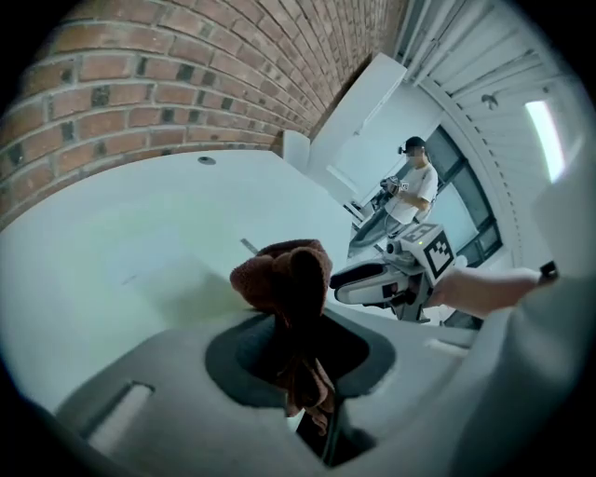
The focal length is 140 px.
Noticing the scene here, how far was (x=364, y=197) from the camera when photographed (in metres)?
2.37

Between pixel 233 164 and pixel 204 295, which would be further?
pixel 233 164

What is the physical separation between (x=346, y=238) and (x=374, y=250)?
8.313ft

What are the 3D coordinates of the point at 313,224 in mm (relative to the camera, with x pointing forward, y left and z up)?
(449, -49, 36)

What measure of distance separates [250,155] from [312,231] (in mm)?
451

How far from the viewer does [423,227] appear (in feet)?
0.60

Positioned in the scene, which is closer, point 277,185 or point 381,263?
point 381,263

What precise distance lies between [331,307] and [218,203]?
313 mm

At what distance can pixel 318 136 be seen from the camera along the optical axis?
1.06 m

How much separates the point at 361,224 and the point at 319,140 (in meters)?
0.89

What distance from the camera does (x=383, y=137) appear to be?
1.73m

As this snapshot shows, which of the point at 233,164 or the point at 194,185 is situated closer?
the point at 194,185

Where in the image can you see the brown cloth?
(284, 276)

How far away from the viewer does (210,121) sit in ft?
1.12

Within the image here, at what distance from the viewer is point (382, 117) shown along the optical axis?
1.58 metres

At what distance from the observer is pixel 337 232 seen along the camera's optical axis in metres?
0.51

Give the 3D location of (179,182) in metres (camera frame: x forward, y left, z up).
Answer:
(0.260, 0.279, 0.127)

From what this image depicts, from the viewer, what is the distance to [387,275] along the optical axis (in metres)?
0.17
